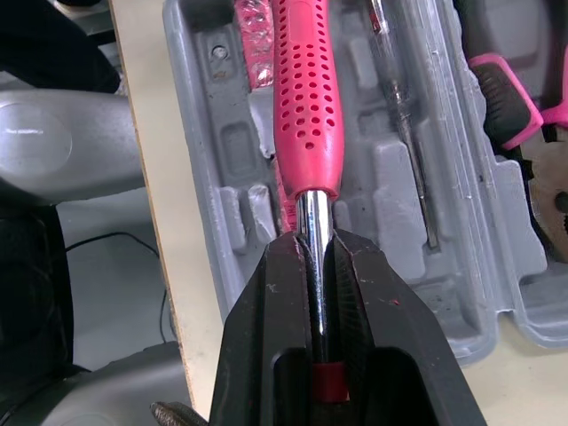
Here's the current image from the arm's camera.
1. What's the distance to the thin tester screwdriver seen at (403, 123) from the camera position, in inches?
6.2 inches.
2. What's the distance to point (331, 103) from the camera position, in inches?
4.3 inches.
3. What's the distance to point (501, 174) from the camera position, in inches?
6.0 inches.
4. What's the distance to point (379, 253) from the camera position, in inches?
3.0 inches.
